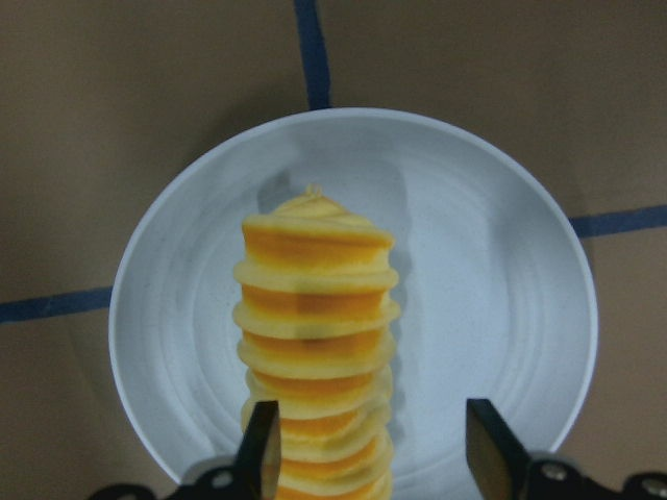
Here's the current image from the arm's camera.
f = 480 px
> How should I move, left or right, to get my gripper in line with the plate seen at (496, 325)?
right
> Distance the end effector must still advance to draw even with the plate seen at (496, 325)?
0.065 m
